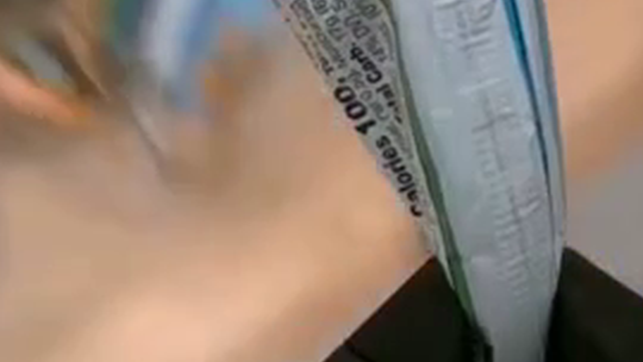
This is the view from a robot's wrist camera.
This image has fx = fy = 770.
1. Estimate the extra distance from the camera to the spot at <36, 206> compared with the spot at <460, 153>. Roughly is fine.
The spot at <36, 206> is farther by 0.19 m.
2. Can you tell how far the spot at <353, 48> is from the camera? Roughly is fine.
I'd estimate 0.08 m.
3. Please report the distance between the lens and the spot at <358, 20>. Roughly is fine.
I'd estimate 0.08 m.
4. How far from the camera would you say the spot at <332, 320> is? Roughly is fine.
About 0.26 m.
